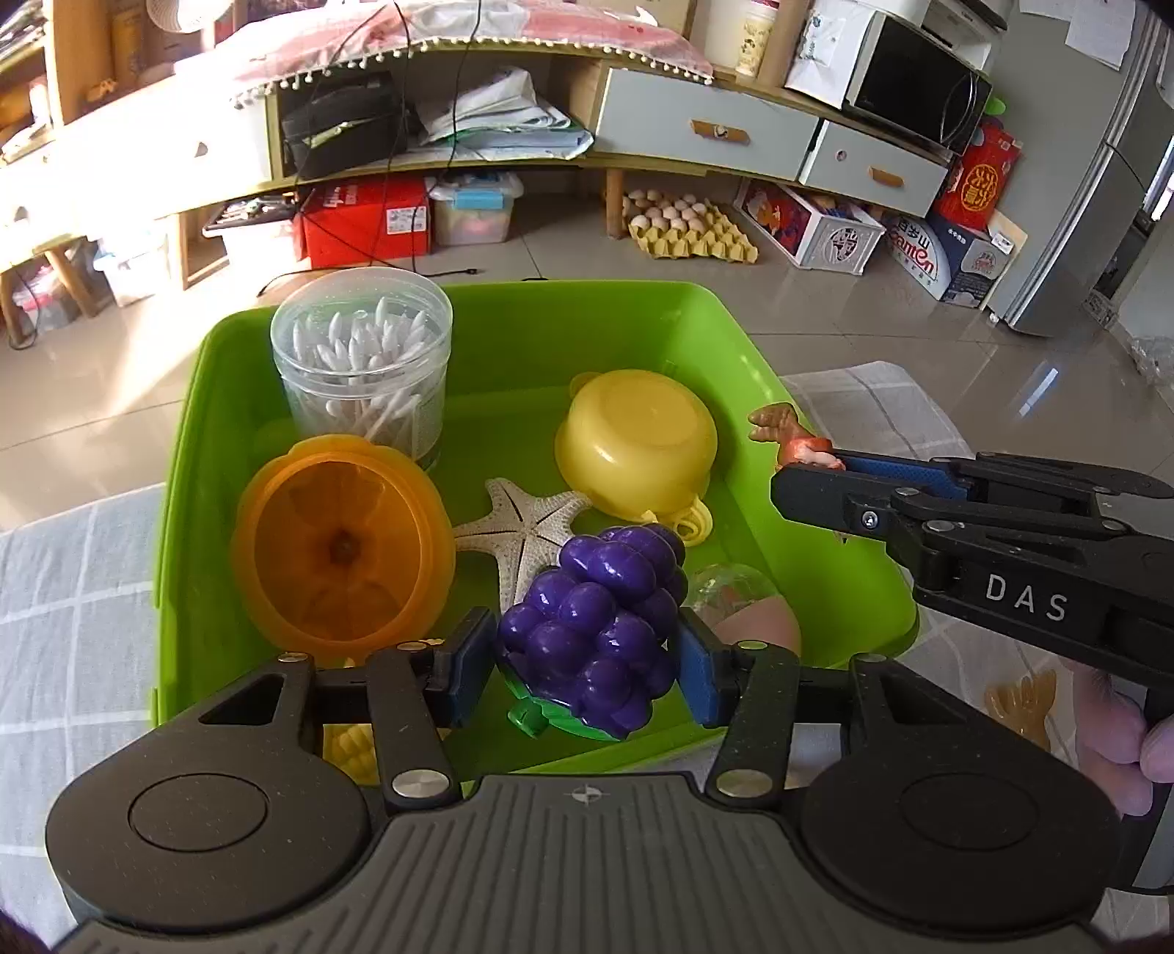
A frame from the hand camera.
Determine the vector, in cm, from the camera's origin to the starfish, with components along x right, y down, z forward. (-2.5, 1.3, 21.5)
